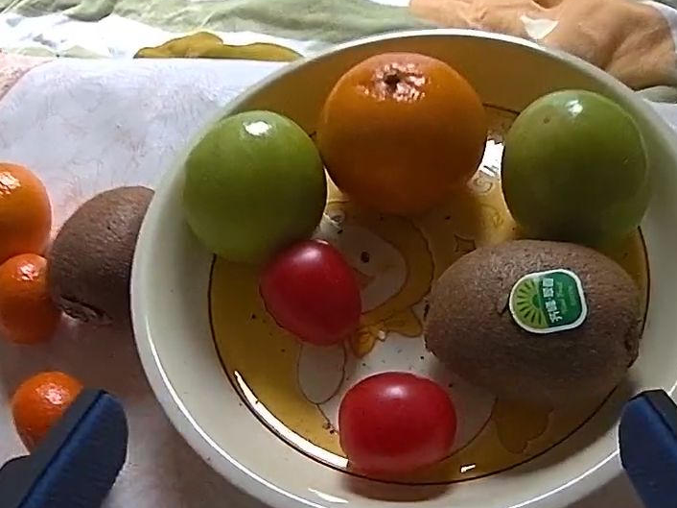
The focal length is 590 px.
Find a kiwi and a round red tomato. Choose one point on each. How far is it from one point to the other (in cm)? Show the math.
Kiwi: at (477, 336), depth ≈ 16.0 cm
Round red tomato: at (312, 298), depth ≈ 18.6 cm
Gap across the image ≈ 4.9 cm
Depth gap = 18.6 - 16.0 = 2.6 cm
Total distance = √(gap across the image² + depth gap²) = √(4.9² + 2.6²) = 5.5 cm
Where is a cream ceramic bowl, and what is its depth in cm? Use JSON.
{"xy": [226, 432], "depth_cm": 16.3}
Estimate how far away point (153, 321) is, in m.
0.18
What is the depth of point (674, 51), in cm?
50.3
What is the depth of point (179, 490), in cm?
18.0
